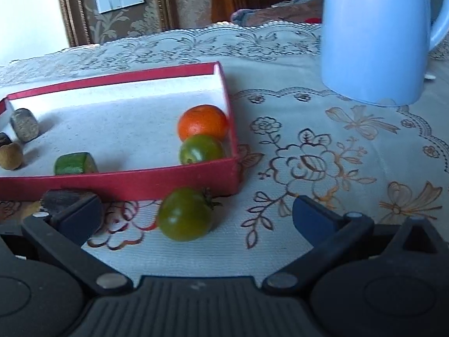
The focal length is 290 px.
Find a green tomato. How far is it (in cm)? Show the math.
Pixel: (185, 214)
Endpoints: (156, 218), (211, 210)
Size in pixels = sqrt((211 - 156)^2 + (218 - 210)^2) = 56 px
True size: about 3.4 cm
Depth = focal length * true size / size in pixels = 290 * 3.4 / 56 = 17.6 cm
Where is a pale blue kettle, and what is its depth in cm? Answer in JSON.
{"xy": [377, 38], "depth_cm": 26.0}
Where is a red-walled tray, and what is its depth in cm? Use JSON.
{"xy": [122, 117], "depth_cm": 32.1}
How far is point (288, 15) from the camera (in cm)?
105.5
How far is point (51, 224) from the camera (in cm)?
8.5
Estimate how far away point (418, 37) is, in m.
0.246
